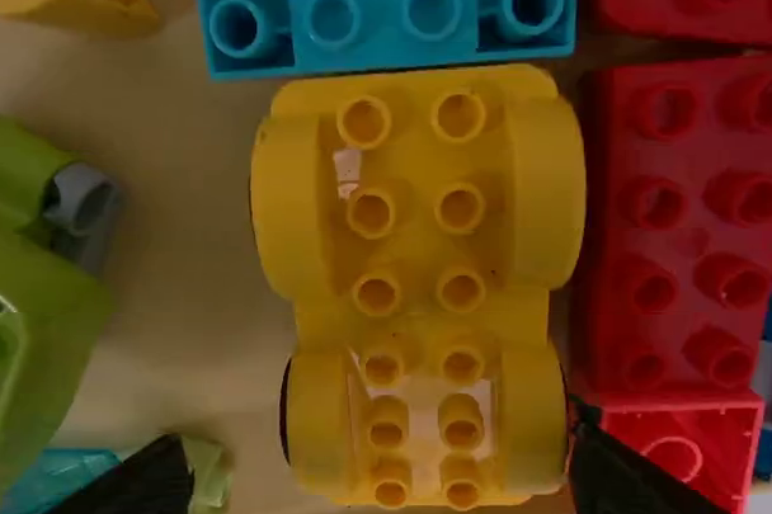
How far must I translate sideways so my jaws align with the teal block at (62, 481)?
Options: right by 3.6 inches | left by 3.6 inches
left by 3.6 inches
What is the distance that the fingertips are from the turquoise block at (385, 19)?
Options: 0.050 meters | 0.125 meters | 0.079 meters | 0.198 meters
0.079 meters
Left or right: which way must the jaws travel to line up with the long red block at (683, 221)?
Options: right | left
right
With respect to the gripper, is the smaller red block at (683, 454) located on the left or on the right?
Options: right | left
right
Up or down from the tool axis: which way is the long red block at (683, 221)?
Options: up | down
up
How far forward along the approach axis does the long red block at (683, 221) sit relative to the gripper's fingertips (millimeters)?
14 millimeters
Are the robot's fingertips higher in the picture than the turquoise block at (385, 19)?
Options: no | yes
no
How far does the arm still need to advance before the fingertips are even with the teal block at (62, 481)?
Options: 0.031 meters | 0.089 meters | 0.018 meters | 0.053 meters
0.031 meters
